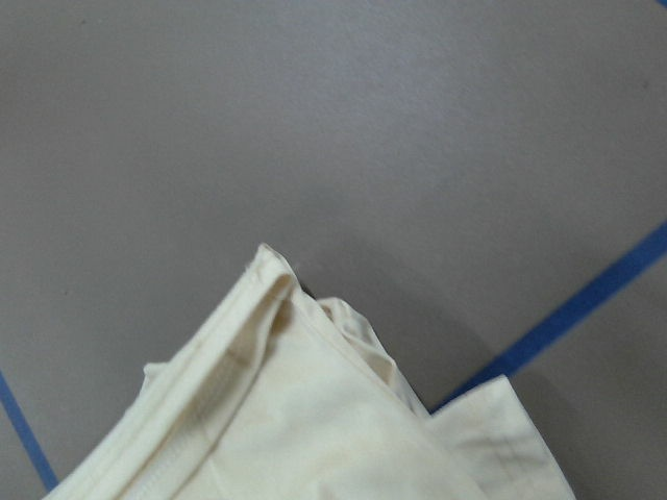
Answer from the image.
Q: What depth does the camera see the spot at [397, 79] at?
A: About 24.0 cm
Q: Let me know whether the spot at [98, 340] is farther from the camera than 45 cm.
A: No
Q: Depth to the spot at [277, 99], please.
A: About 26.0 cm
